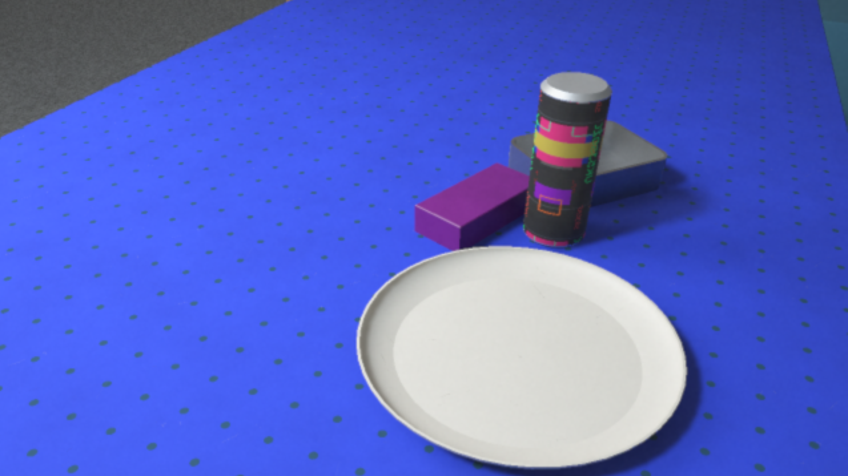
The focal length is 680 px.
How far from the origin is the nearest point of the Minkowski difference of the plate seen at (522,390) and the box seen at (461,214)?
~18 mm
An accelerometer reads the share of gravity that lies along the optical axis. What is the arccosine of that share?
~57 degrees
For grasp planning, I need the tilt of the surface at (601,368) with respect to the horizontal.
~0 degrees
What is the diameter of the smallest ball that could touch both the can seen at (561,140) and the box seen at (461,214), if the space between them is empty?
~11 mm
